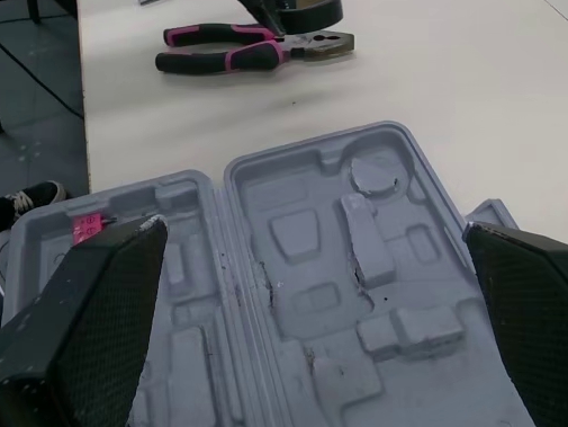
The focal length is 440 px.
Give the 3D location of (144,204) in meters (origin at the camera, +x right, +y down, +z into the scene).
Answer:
(-0.085, -0.005, 0.268)

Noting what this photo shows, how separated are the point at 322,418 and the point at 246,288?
69 mm

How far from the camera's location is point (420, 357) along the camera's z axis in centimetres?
21.5

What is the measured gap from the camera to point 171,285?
237 mm

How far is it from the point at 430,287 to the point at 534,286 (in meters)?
0.16

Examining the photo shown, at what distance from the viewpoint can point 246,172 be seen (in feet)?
0.89

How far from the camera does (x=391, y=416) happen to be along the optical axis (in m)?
0.20

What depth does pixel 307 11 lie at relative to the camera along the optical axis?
0.22 meters

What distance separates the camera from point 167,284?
0.24 meters

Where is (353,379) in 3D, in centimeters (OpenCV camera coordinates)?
(3.3, 7.8, 20.9)

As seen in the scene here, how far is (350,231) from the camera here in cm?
24.1

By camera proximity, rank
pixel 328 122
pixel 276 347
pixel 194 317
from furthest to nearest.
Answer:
pixel 328 122, pixel 194 317, pixel 276 347

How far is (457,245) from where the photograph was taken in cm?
23.3

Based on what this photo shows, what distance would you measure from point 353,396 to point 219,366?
0.211 feet

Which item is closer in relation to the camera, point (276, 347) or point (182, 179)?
point (276, 347)

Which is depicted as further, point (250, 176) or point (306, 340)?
point (250, 176)

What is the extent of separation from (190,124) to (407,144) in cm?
15.4
